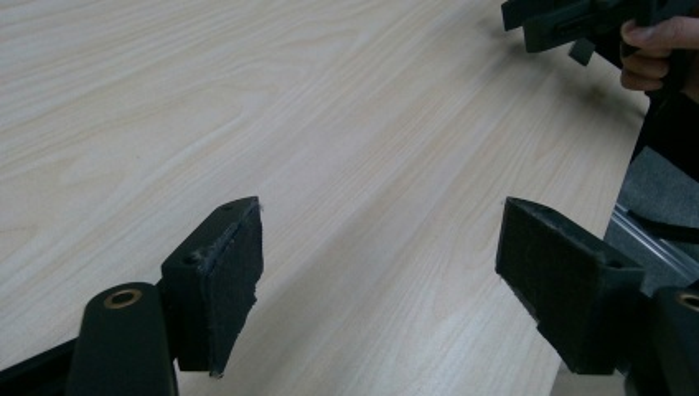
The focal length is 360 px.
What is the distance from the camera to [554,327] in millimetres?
77

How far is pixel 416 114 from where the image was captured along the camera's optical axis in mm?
254

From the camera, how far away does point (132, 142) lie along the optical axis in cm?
18.8

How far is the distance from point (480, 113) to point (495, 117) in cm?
1.3

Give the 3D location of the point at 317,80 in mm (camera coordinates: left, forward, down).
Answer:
(22, 245, -81)

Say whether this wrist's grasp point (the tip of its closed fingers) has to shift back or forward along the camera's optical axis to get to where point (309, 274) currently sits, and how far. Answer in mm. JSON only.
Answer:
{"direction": "forward", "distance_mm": 66}

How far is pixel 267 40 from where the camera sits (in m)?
0.251

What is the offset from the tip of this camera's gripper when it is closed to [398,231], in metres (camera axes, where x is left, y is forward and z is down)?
(-0.018, 0.091, 0.012)

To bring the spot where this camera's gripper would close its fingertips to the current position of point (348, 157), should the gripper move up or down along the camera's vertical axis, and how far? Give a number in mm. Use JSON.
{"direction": "up", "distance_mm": 32}

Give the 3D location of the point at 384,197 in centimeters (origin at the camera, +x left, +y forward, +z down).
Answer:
(-2.1, 21.3, -0.1)

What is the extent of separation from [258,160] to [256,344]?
97 mm

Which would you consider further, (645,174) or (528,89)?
(645,174)

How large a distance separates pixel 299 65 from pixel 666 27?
0.821 ft

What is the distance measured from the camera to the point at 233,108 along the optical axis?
0.215m

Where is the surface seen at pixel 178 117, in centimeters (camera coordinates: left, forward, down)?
(9.7, 20.2, -4.6)

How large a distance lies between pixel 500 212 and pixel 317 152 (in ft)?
0.406

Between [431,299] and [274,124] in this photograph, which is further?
[274,124]

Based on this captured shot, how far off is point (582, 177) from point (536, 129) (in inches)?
1.96

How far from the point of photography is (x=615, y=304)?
6.7 cm

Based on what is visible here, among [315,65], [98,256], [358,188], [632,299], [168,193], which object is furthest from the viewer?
[315,65]

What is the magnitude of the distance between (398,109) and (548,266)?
18.9cm

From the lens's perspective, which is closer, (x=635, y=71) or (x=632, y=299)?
(x=632, y=299)

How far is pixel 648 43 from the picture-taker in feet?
0.814

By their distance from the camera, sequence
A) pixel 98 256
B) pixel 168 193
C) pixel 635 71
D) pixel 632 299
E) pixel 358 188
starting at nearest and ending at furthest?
pixel 632 299 < pixel 98 256 < pixel 168 193 < pixel 358 188 < pixel 635 71

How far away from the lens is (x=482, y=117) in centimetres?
27.2

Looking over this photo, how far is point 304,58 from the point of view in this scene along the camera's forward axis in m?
0.251

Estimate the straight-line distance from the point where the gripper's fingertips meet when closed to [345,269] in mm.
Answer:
79
